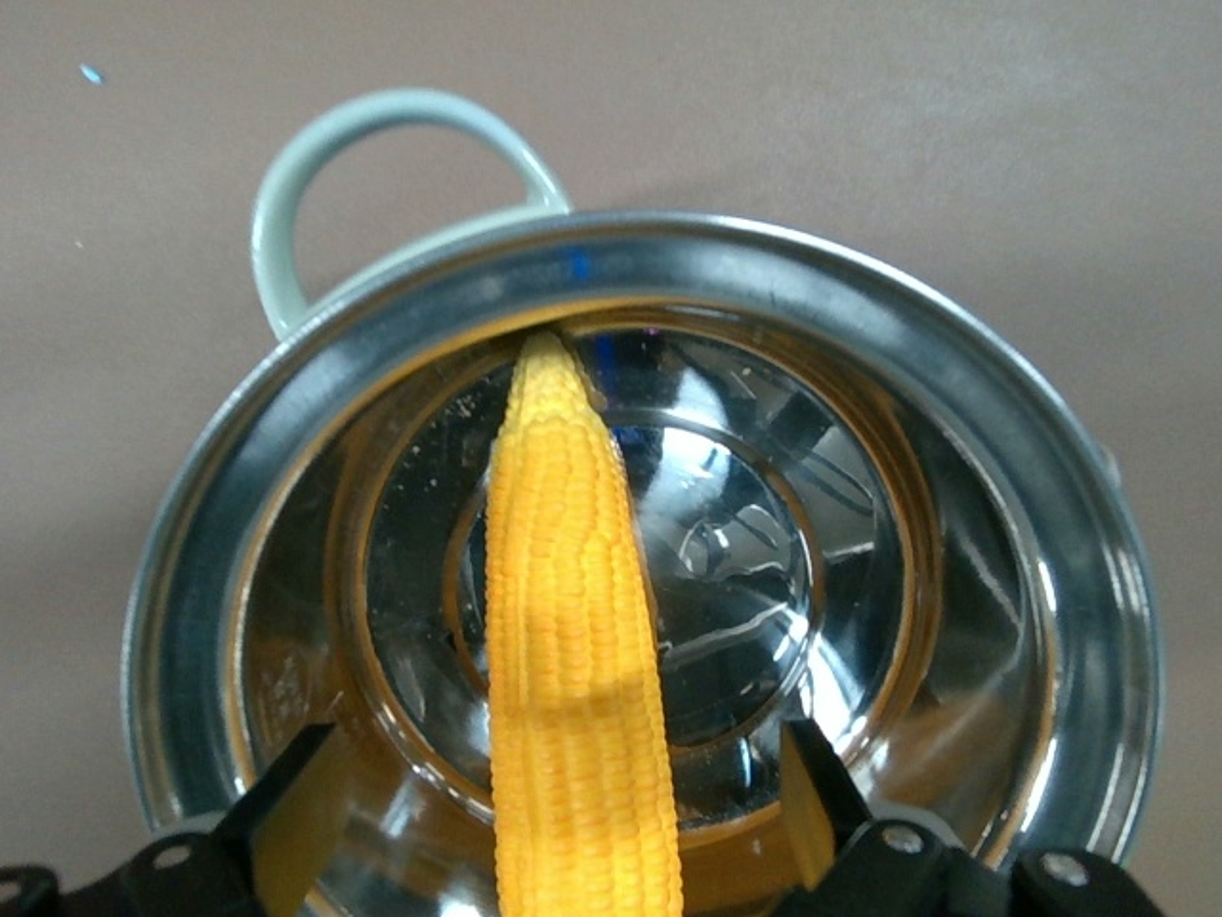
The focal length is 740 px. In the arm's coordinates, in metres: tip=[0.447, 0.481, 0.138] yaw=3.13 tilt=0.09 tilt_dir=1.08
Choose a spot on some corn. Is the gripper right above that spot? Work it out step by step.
Corn: at (573, 648)
Going straight down, the gripper lands at: (567, 727)
Offset right in the image ≈ 0.001 m
Offset up in the image ≈ 0.017 m
Image right, in the arm's axes = (cos(yaw), sin(yaw)) = (cos(3.13), sin(3.13)) = (-1.000, 0.012)
Image up, in the arm's axes = (-sin(yaw), cos(yaw)) = (-0.012, -1.000)
Move = offset right × image right + offset up × image up = 0.001 × (-1.000, 0.012) + 0.017 × (-0.012, -1.000) = (-0.001, -0.017) m
New position = tip + move = (0.447, 0.481) + (-0.001, -0.017) = (0.446, 0.464) m
Distance to move = √((-0.001)² + (-0.017)²) = 0.017 m
Lined up (within 0.02 m)? 0.017 < 0.02, so yes
